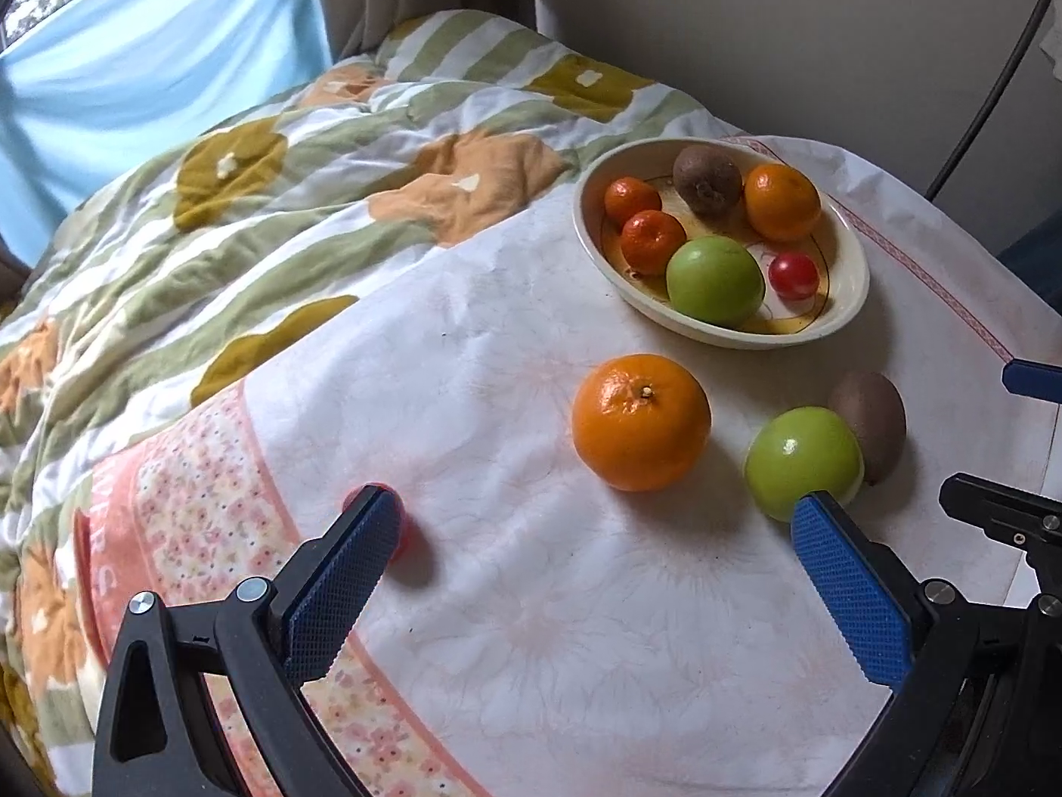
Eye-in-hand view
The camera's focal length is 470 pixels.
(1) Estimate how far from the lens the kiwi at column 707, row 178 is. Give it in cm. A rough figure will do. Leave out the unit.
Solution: 29
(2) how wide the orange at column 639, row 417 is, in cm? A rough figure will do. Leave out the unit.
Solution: 6
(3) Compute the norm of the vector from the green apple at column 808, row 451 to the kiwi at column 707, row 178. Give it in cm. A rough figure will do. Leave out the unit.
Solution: 19
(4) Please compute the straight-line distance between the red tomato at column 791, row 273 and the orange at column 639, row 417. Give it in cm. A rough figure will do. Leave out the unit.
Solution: 15
